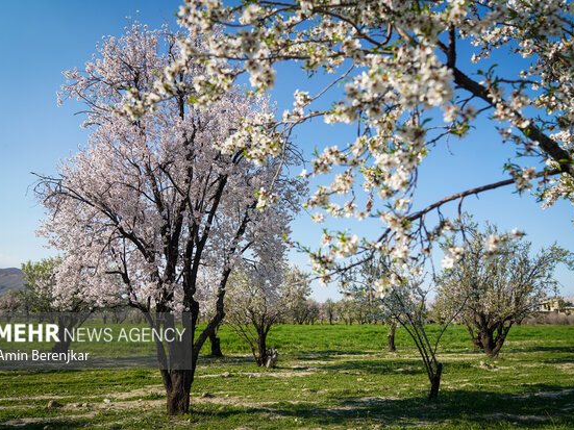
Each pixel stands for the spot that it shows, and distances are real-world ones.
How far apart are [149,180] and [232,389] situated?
28.9 ft

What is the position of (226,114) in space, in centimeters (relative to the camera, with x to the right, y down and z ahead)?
(-197, -329, 1228)

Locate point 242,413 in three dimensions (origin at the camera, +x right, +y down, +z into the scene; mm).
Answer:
(-1284, 5682, 10761)

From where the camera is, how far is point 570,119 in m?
5.17

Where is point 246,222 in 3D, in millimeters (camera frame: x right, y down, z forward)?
(-1338, 239, 12362)

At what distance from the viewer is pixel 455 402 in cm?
1131

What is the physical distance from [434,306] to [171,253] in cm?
3056

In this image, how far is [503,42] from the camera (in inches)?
314

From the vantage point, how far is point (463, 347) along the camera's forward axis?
31.4 m

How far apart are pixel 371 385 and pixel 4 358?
25337mm

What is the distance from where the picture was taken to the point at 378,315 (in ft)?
67.9

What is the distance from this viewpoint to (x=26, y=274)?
31436mm

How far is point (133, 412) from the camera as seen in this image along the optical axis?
1123 cm

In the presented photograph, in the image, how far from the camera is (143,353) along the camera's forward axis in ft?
93.4

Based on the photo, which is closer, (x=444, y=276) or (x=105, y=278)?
(x=105, y=278)

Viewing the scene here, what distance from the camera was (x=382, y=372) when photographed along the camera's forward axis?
1853 cm

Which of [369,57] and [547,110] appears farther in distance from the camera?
[547,110]

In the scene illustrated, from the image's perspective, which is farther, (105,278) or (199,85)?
(105,278)

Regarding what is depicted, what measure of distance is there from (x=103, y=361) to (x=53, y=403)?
14154 mm

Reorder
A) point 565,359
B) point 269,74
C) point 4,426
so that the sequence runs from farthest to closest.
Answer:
point 565,359
point 4,426
point 269,74

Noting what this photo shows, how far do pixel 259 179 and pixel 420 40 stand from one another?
27.1 ft

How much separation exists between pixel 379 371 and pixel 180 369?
37.3 ft

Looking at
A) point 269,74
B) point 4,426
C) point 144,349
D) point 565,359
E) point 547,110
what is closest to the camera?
point 269,74
